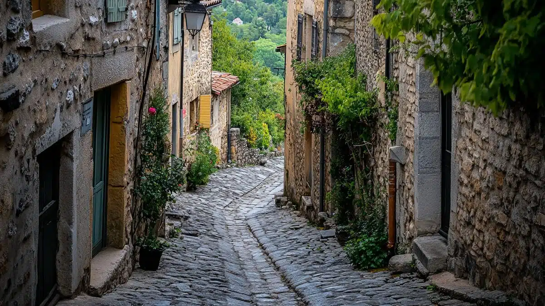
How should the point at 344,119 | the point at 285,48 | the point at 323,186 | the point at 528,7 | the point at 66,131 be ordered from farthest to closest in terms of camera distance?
the point at 285,48, the point at 323,186, the point at 344,119, the point at 66,131, the point at 528,7

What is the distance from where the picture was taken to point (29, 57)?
433 cm

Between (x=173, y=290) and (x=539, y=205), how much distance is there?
12.7 feet

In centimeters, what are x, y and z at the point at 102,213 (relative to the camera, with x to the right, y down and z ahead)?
(-176, 63, 726)

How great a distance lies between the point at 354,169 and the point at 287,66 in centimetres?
848

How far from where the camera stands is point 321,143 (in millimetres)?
12750

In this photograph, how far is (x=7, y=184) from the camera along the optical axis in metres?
3.96

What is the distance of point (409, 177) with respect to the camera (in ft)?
25.3

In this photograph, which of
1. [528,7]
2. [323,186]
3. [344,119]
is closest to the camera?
[528,7]

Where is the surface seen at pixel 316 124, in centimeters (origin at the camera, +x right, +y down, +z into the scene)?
(72, -46, 1140)

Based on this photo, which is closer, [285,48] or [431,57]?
[431,57]

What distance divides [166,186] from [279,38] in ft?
210

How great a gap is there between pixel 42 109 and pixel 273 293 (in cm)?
404

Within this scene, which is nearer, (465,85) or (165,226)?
(465,85)

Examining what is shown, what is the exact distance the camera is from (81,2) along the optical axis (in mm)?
5609

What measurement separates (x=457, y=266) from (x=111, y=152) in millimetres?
3597

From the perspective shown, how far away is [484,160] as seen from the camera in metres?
5.50

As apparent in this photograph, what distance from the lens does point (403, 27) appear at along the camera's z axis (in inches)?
147

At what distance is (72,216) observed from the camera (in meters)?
5.51

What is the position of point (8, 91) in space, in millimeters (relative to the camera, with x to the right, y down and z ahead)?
(-1459, -341, 3871)

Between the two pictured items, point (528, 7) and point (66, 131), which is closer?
point (528, 7)

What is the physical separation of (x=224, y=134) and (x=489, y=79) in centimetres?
2215

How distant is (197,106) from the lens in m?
20.7
